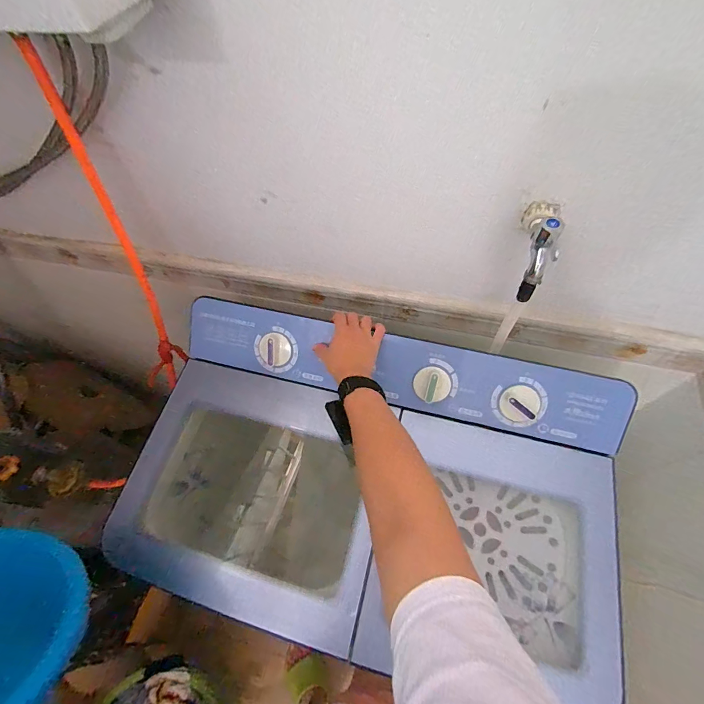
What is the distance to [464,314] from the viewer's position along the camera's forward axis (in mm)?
655

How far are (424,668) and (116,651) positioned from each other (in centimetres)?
113.5

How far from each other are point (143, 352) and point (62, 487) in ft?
1.74

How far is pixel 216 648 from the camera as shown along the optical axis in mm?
1011

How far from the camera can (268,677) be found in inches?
41.28

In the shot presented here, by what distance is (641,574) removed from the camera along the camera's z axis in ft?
2.22

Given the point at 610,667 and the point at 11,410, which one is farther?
the point at 11,410

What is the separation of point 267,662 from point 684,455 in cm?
118.8

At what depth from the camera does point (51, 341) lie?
1072 mm

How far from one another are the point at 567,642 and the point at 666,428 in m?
0.46

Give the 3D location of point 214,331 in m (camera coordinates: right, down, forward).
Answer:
(-0.255, -0.038, 0.669)

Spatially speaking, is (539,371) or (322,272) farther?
(322,272)

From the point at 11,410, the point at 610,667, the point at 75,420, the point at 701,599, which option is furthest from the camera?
the point at 75,420

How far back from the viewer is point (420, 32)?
521 millimetres

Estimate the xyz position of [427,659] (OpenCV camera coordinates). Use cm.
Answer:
(4.5, 18.1, 21.4)

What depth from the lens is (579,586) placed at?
20.00 inches

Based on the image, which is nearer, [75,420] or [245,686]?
[245,686]

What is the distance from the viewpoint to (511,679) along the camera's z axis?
7.50 inches

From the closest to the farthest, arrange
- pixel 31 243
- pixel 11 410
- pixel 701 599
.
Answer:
1. pixel 701 599
2. pixel 31 243
3. pixel 11 410

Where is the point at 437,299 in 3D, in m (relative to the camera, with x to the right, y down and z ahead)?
(0.157, -0.097, 0.667)

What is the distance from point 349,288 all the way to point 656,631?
2.656 ft

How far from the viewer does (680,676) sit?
56.8cm

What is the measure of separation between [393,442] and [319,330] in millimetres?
304
